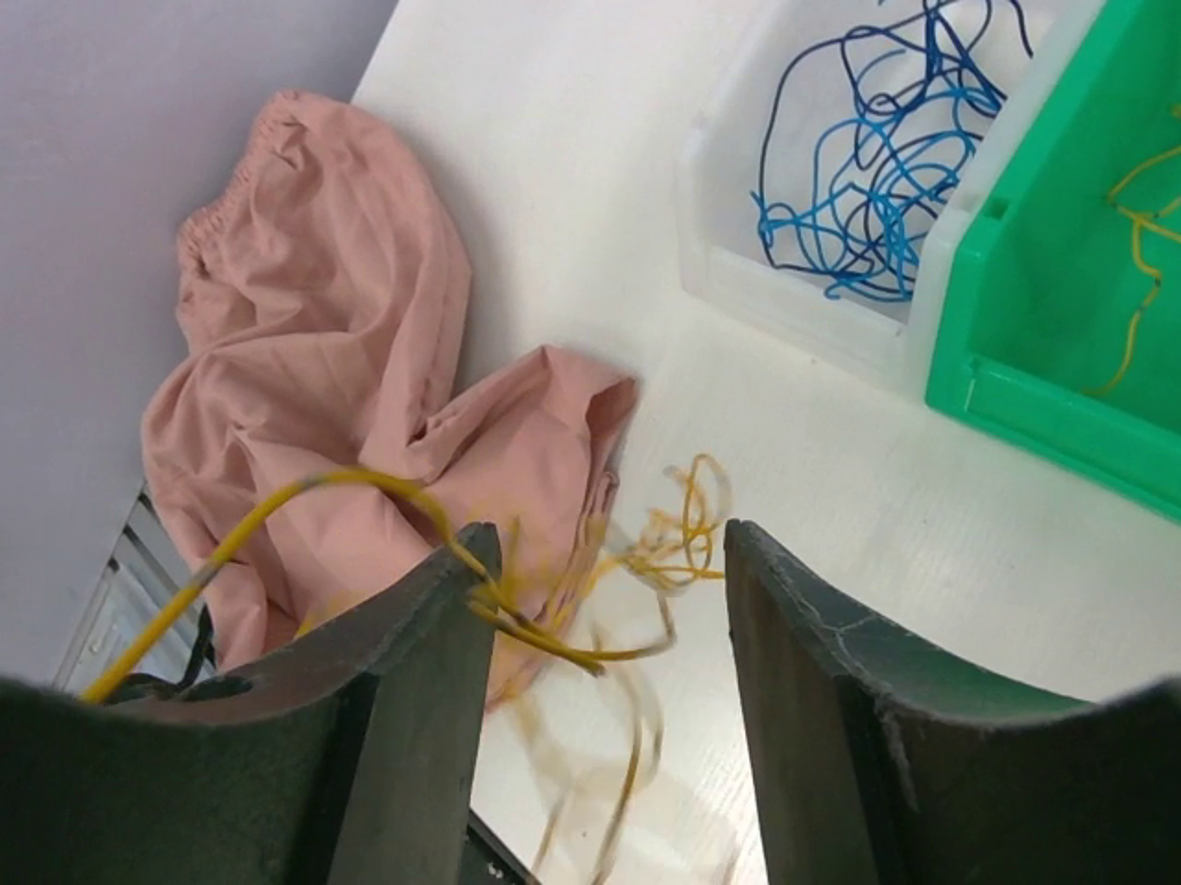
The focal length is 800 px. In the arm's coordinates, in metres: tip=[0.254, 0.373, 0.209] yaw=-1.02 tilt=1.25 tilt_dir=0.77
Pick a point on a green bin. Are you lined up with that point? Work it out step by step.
Green bin: at (1128, 443)
Going straight down, the gripper lands at: (889, 616)
Error right in the image ≈ 0.087 m
Error up in the image ≈ 0.045 m
Image right, in the arm's axes = (cos(yaw), sin(yaw)) = (cos(-1.02), sin(-1.02)) = (0.523, -0.852)
Image up, in the arm's axes = (-sin(yaw), cos(yaw)) = (0.852, 0.523)
Move = error right × image right + error up × image up = 0.087 × (0.523, -0.852) + 0.045 × (0.852, 0.523) = (0.084, -0.051) m
New position = tip + move = (0.254, 0.373) + (0.084, -0.051) = (0.338, 0.322) m
Length of the move = √(0.084² + (-0.051)²) = 0.098 m
Lined up (within 0.02 m)? 0.098 ≥ 0.02, so no
